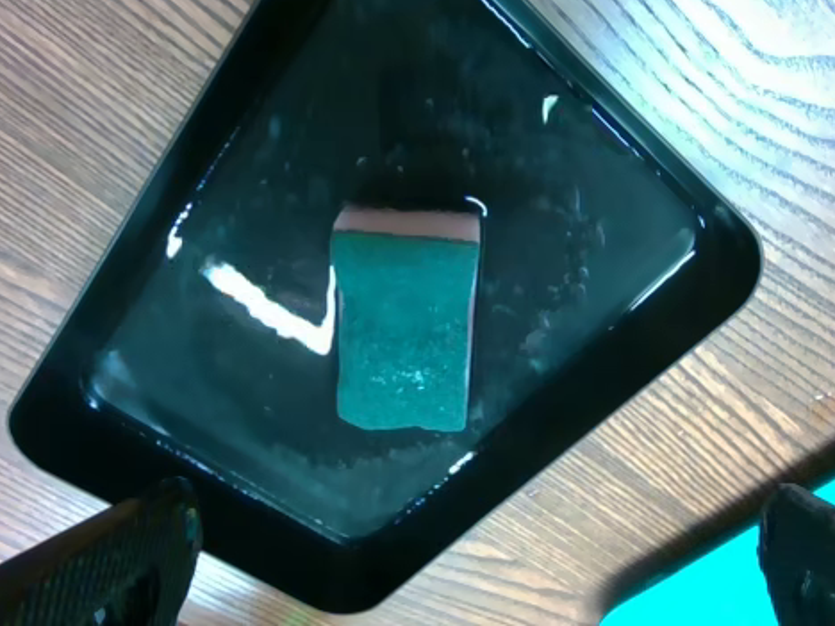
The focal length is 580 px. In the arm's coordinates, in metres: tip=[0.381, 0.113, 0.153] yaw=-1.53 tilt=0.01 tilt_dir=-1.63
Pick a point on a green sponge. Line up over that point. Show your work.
Green sponge: pixel (404, 252)
Going straight down, the gripper lands at: (476, 239)
Offset right in the picture ≈ -0.027 m
Offset up in the picture ≈ -0.004 m
Picture right, in the arm's axes = (cos(yaw), sin(yaw)) = (cos(-1.53), sin(-1.53)) = (0.041, -0.999)
Picture up, in the arm's axes = (-sin(yaw), cos(yaw)) = (0.999, 0.041)
Move = offset right * picture right + offset up * picture up = -0.027 * (0.041, -0.999) + (-0.004) * (0.999, 0.041) = (-0.005, 0.027) m
Goal = tip + move = (0.381, 0.113) + (-0.005, 0.027) = (0.376, 0.140) m
Distance to move = sqrt((-0.005)^2 + 0.027^2) = 0.027 m
Lined up before the move (within 0.02 m)? 0.027 >= 0.02, so no
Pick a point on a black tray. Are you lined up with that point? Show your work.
Black tray: pixel (400, 97)
Going straight down, the gripper lands at: (476, 239)
Offset right in the picture ≈ -0.029 m
Offset up in the picture ≈ 0.047 m
Picture right, in the arm's axes = (cos(yaw), sin(yaw)) = (cos(-1.53), sin(-1.53)) = (0.041, -0.999)
Picture up, in the arm's axes = (-sin(yaw), cos(yaw)) = (0.999, 0.041)
Move = offset right * picture right + offset up * picture up = -0.029 * (0.041, -0.999) + 0.047 * (0.999, 0.041) = (0.046, 0.031) m
Goal = tip + move = (0.381, 0.113) + (0.046, 0.031) = (0.427, 0.144) m
Distance to move = sqrt(0.046^2 + 0.031^2) = 0.055 m
Lined up (within 0.02 m)? 0.055 >= 0.02, so no
